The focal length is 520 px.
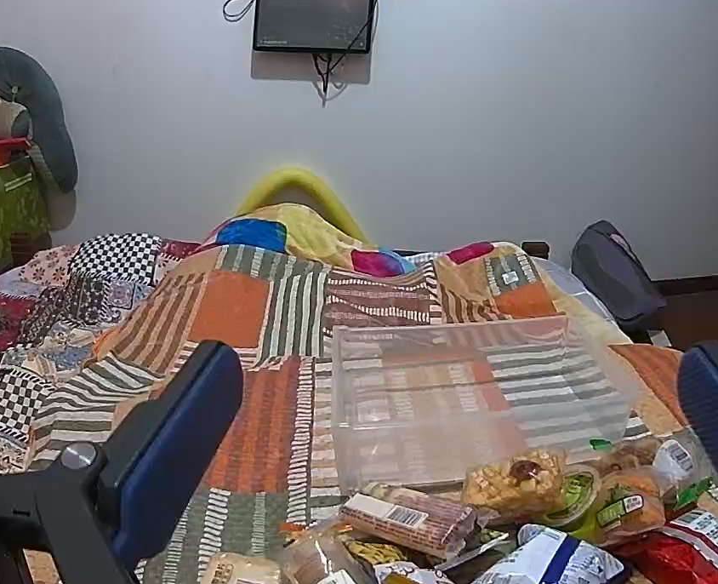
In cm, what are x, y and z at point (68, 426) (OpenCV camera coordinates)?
(-32.4, 15.9, 50.1)

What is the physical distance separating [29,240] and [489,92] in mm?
1584

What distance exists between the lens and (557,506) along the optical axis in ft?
1.090

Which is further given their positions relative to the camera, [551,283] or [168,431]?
[551,283]

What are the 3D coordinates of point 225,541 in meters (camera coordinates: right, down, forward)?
(-0.113, 0.199, 0.374)

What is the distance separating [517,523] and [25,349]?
949 millimetres

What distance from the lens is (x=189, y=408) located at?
10.0 centimetres

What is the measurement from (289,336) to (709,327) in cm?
182.8

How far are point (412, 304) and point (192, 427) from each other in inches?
30.71

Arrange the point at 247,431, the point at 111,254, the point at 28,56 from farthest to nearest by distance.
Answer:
1. the point at 28,56
2. the point at 111,254
3. the point at 247,431

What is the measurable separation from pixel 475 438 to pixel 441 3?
5.178 ft

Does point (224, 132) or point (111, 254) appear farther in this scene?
point (224, 132)

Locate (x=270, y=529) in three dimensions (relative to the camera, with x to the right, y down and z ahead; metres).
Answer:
(-0.078, 0.193, 0.390)

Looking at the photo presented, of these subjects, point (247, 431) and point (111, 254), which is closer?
point (247, 431)

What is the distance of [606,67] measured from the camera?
166.9 cm

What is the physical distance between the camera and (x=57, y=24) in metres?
1.521

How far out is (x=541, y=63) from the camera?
1.661 meters

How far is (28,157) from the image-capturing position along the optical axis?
1.574 meters

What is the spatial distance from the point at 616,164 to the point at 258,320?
161.8 centimetres

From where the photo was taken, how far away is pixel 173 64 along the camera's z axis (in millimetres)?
1620

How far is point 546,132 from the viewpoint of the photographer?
1.768 metres

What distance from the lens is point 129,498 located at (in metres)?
0.077

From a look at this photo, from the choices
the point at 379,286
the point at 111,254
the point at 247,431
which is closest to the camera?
the point at 247,431
